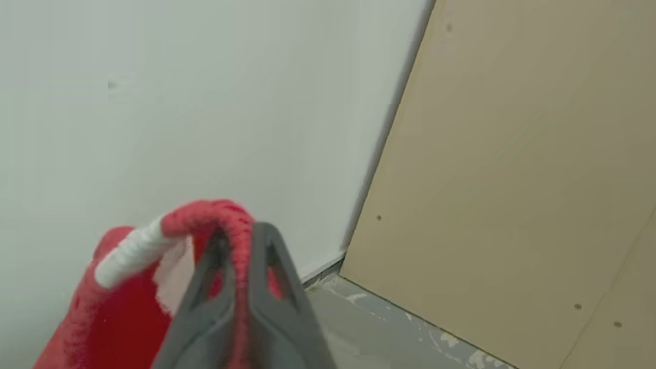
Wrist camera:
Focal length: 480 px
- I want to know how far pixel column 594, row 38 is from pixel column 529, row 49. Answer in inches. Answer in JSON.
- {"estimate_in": 4.0}
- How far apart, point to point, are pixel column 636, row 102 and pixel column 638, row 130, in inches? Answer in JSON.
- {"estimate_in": 1.9}
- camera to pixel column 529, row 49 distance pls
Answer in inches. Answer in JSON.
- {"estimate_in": 39.6}
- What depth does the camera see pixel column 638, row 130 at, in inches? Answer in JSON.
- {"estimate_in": 37.5}
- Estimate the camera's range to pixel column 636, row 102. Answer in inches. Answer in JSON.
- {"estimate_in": 37.4}
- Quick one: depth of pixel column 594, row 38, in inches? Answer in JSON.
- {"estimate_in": 37.8}
